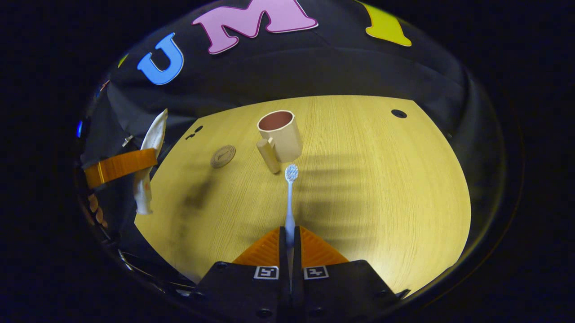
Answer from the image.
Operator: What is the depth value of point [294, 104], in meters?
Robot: 0.492 meters
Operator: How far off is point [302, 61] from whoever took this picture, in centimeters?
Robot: 34.4 centimeters
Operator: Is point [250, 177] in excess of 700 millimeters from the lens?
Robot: no
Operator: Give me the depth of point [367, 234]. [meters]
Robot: 0.183 meters
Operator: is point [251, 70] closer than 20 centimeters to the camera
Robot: no
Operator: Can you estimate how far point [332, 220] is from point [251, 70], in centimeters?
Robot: 54.9 centimeters
